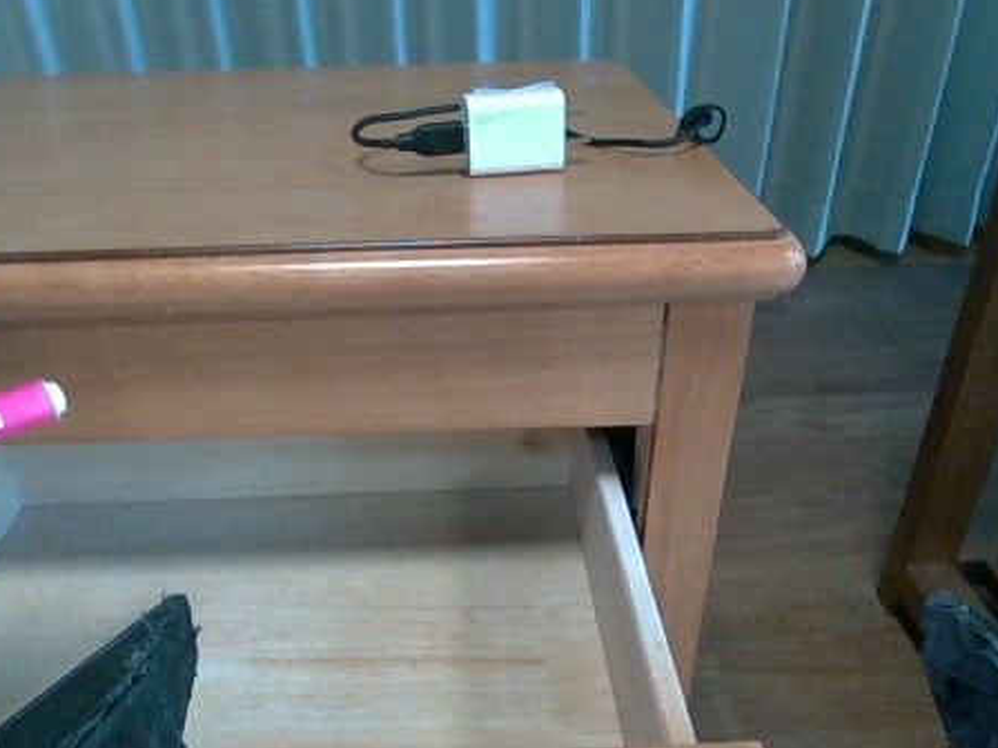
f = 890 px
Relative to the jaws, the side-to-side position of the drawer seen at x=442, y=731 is 2.2 centimeters left.
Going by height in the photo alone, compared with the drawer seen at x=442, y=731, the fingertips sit higher.
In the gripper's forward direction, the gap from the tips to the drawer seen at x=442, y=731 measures 19.6 centimeters.
